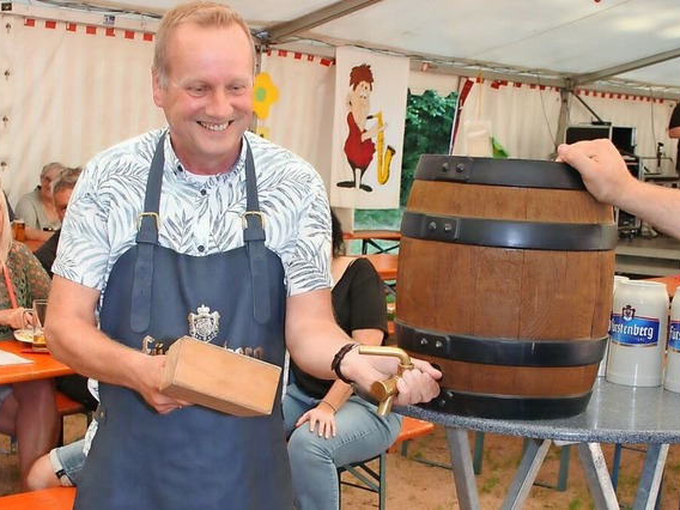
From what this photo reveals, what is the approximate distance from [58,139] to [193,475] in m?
6.15

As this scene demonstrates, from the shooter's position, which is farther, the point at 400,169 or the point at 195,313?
the point at 400,169

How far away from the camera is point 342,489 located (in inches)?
197

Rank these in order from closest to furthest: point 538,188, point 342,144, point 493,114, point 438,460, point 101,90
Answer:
point 538,188 → point 438,460 → point 101,90 → point 342,144 → point 493,114

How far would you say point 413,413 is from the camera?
70.6 inches

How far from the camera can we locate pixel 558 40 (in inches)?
396

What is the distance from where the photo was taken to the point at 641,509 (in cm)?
220

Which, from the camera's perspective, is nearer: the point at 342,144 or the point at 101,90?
the point at 101,90

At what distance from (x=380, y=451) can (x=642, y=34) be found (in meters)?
8.18

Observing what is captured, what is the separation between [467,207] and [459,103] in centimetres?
881

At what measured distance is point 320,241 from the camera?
1.93 m

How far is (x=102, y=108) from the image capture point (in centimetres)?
772

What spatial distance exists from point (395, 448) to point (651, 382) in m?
3.39

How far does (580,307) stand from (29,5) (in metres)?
6.35

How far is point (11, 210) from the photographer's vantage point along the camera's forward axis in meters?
7.16

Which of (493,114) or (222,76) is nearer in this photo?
(222,76)

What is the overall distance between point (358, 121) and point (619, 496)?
17.0 feet

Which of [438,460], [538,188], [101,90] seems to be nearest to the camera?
[538,188]

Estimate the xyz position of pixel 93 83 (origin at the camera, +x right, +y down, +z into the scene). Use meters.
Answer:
(-2.02, -1.41, 7.63)

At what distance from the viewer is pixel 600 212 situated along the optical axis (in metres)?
1.74

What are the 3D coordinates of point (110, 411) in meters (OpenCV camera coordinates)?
(-0.46, 0.32, 1.87)

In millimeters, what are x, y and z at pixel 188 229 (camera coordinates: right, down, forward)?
(-302, -51, 1850)

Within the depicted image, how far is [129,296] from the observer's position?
1.82 meters
